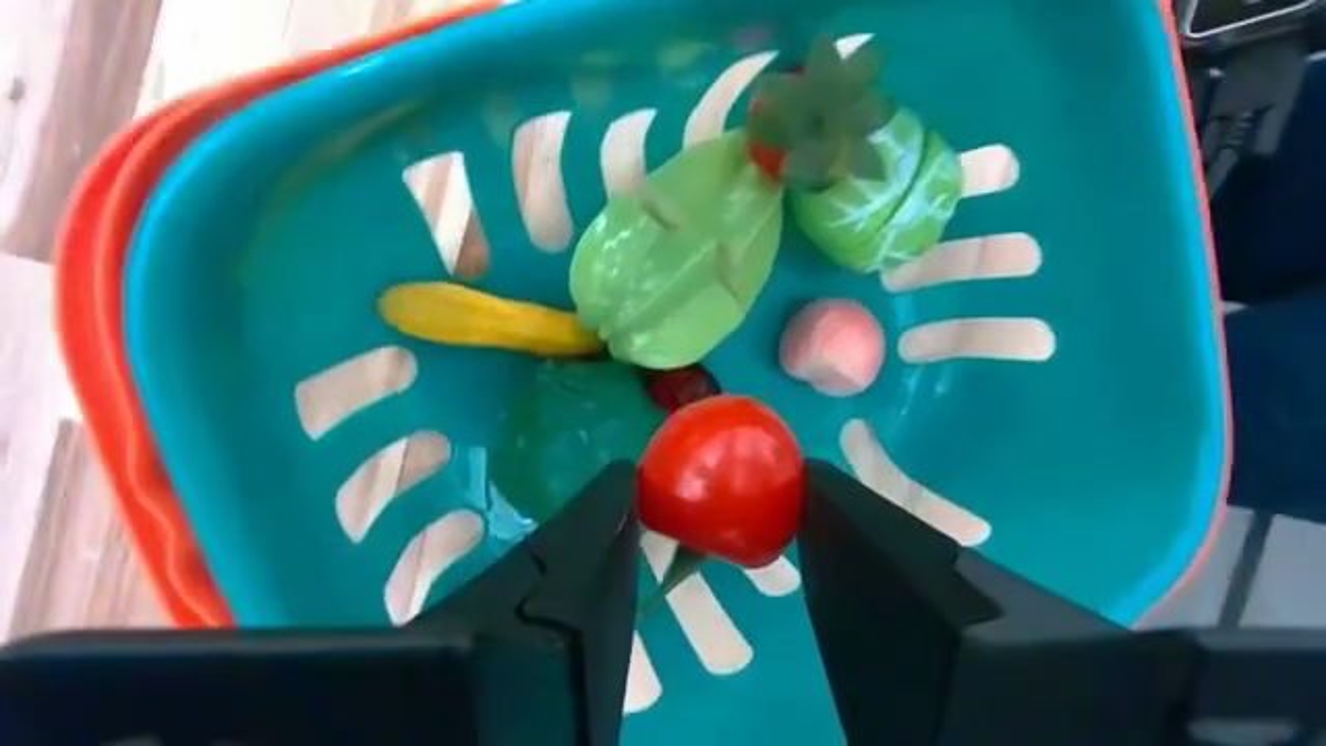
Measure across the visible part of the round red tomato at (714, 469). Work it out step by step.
Physical span ~ 2.5 cm
Opposite edges: (699, 401), (737, 566)
Span in the image = sqrt((737 - 699)**2 + (566 - 401)**2) = 169 px
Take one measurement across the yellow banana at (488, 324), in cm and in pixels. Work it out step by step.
Physical span ~ 1.5 cm
Opposite edges: (486, 347), (492, 295)
Span in the image = sqrt((492 - 486)**2 + (347 - 295)**2) = 52 px
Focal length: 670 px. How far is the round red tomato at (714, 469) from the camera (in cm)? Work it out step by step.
Depth = focal length * physical span / span in the image = 670 * 2.5 / 169 = 9.9 cm
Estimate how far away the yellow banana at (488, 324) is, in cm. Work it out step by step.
Depth = focal length * physical span / span in the image = 670 * 1.5 / 52 = 19.3 cm
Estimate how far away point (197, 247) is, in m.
0.11
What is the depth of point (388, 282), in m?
0.19
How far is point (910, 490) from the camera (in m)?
0.23
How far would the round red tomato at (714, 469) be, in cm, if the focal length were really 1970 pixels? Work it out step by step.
Depth = focal length * physical span / span in the image = 1970 * 2.5 / 169 = 29.1 cm
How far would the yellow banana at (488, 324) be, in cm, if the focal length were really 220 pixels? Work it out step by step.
Depth = focal length * physical span / span in the image = 220 * 1.5 / 52 = 6.3 cm
